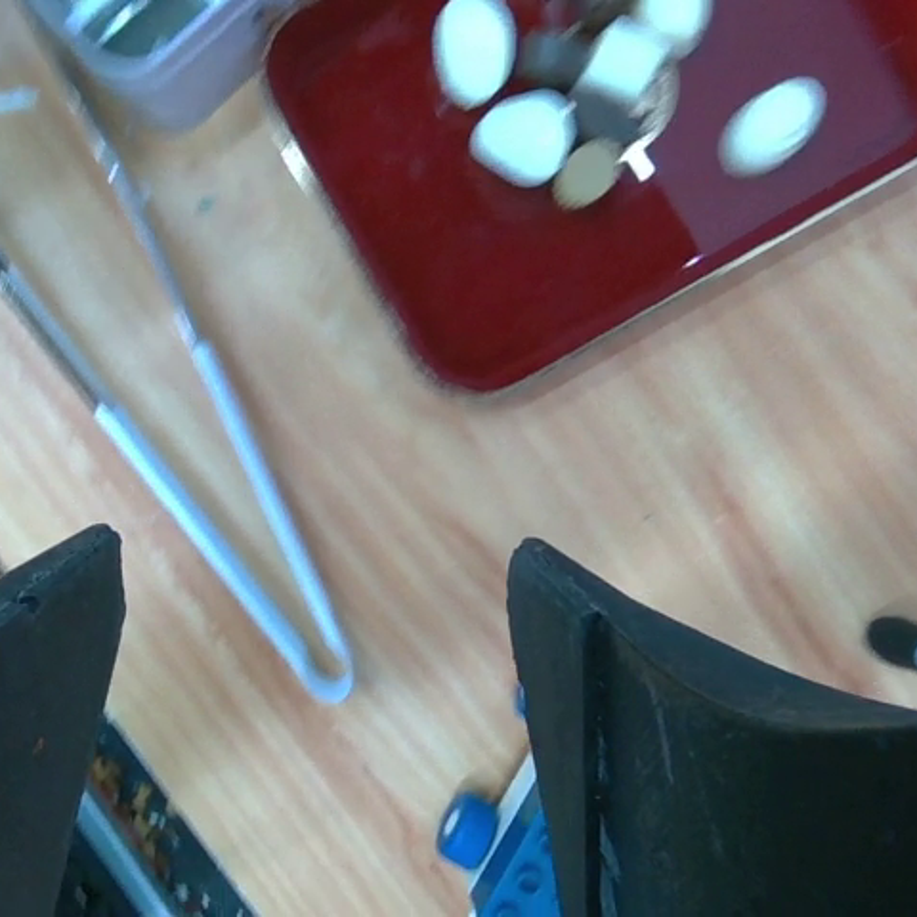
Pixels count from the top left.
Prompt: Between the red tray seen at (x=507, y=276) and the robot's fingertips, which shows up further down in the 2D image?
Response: The robot's fingertips are further down in the 2D image.

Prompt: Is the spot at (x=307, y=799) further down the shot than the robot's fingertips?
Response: Yes.

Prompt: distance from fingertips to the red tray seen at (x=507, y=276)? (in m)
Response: 0.210 meters in a straight line.

